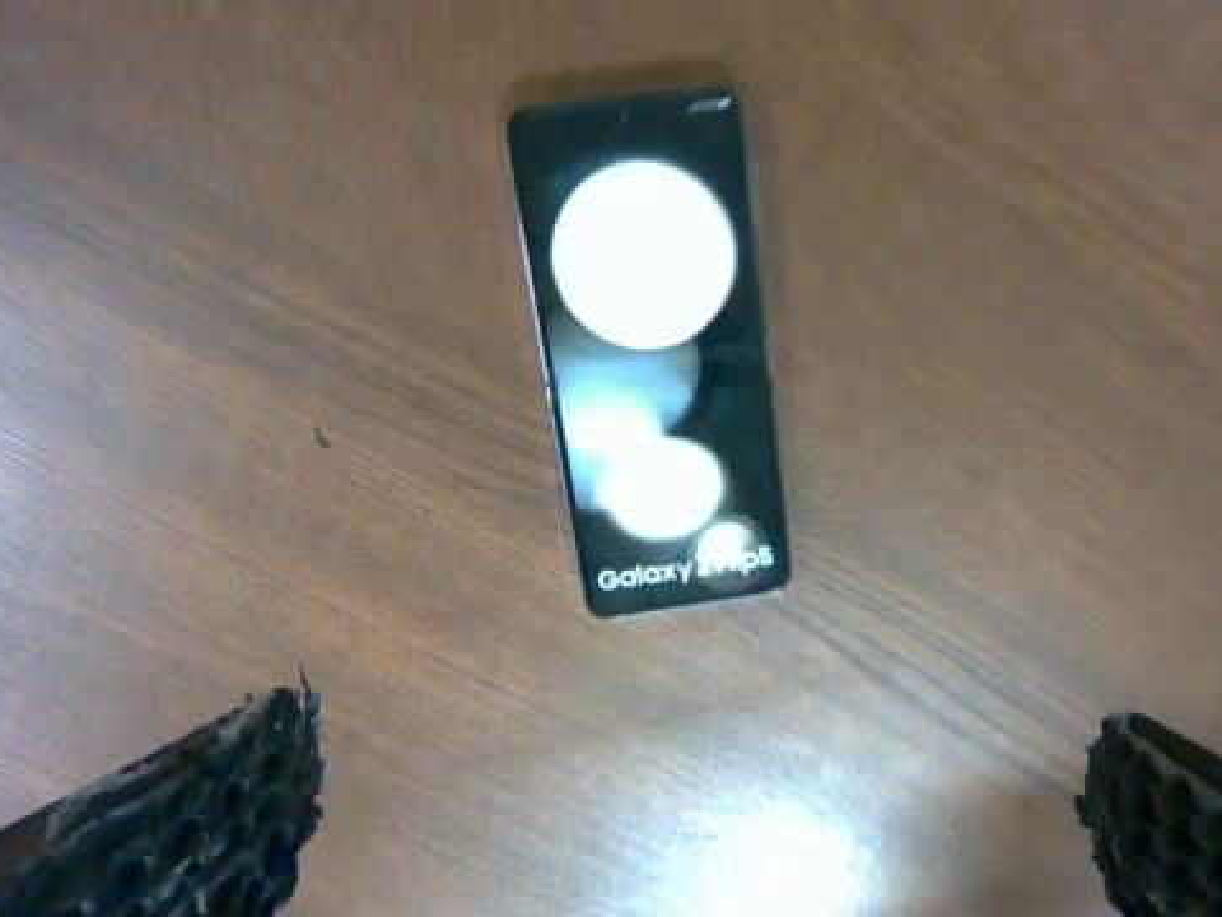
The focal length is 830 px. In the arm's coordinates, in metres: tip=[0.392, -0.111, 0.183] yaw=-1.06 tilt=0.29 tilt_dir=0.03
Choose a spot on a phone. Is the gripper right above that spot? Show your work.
Phone: at (630, 164)
Spot straight below the gripper: (639, 456)
Gap right in the image ≈ -0.003 m
Gap up in the image ≈ 0.091 m
Image right, in the arm's axes = (cos(yaw), sin(yaw)) = (cos(-1.06), sin(-1.06)) = (0.489, -0.872)
Image up, in the arm's axes = (-sin(yaw), cos(yaw)) = (0.872, 0.489)
Move = gap right × image right + gap up × image up = -0.003 × (0.489, -0.872) + 0.091 × (0.872, 0.489) = (0.078, 0.047) m
Goal = tip + move = (0.392, -0.111) + (0.078, 0.047) = (0.470, -0.064) m
Distance to move = √(0.078² + 0.047²) = 0.091 m
Lined up (within 0.02 m)? 0.091 ≥ 0.02, so no
